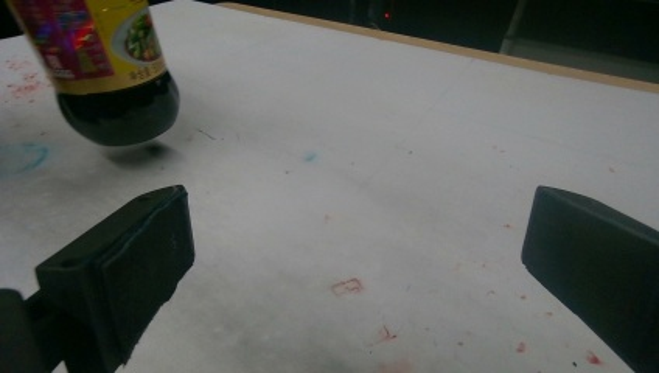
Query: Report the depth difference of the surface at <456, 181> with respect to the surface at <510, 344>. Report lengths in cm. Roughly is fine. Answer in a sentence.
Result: In this image, the surface at <456, 181> is behind the surface at <510, 344> by roughly 8 centimeters.
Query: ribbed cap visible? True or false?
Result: False.
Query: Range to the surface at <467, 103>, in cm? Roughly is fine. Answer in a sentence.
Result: The surface at <467, 103> lies at roughly 31 centimeters from the camera.
